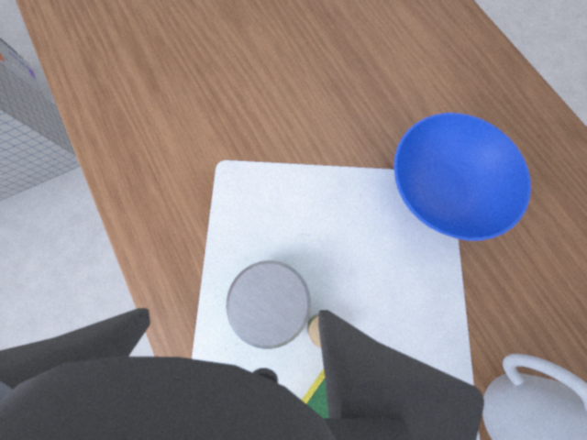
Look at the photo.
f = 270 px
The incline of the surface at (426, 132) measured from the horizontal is 58 degrees.
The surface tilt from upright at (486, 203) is 46 degrees.
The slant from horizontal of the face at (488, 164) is 49 degrees.
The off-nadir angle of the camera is 14 degrees.
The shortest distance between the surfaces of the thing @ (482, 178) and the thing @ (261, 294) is 5.2 inches.
